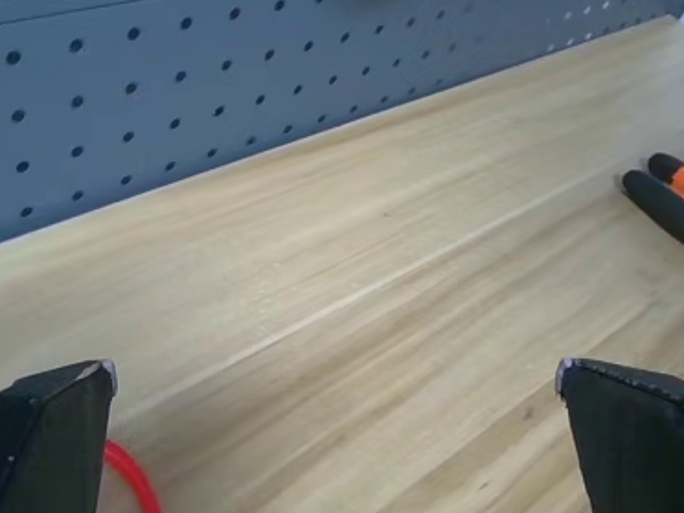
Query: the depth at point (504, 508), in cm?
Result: 27 cm
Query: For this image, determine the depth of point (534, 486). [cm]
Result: 28 cm
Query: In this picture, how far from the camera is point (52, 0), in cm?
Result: 24 cm
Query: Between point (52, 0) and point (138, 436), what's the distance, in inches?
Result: 6 in
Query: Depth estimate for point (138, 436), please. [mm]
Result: 248 mm
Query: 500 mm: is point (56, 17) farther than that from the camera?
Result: No
